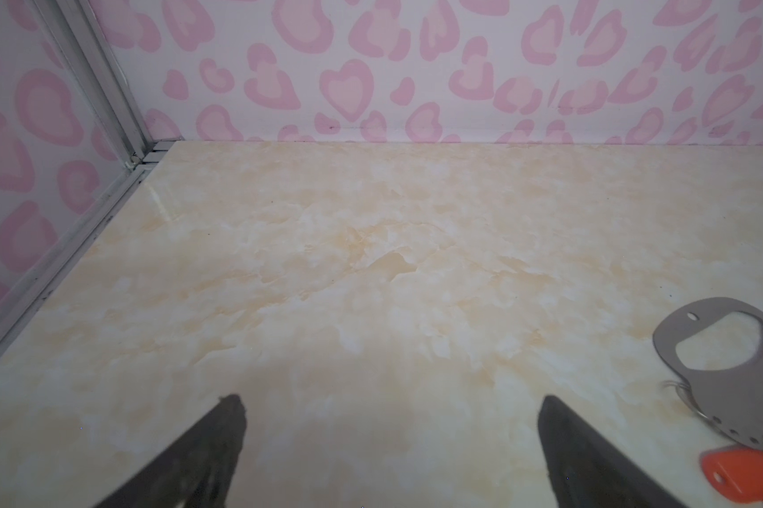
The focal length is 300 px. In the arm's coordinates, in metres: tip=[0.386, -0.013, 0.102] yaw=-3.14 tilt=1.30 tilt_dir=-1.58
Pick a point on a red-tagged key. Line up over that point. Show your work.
Red-tagged key: pixel (738, 462)
Spot straight below the gripper: (375, 488)
Error right in the image ≈ 0.213 m
Error up in the image ≈ 0.011 m
Image right, in the arm's axes = (cos(yaw), sin(yaw)) = (cos(-3.14), sin(-3.14)) = (-1.000, -0.002)
Image up, in the arm's axes = (-sin(yaw), cos(yaw)) = (0.002, -1.000)
Move = error right * image right + error up * image up = 0.213 * (-1.000, -0.002) + 0.011 * (0.002, -1.000) = (-0.213, -0.011) m
New position = tip + move = (0.386, -0.013) + (-0.213, -0.011) = (0.173, -0.024) m
Length of the move = sqrt((-0.213)^2 + (-0.011)^2) = 0.213 m
Already lined up (within 0.02 m)? 0.213 >= 0.02, so no
